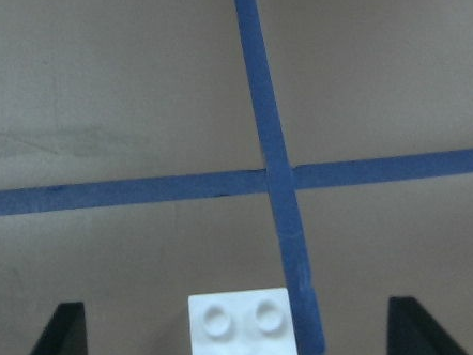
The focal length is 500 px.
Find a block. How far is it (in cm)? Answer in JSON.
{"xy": [243, 344], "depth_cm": 15.5}
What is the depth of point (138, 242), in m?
0.188
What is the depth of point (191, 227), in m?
0.191
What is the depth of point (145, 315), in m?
0.177
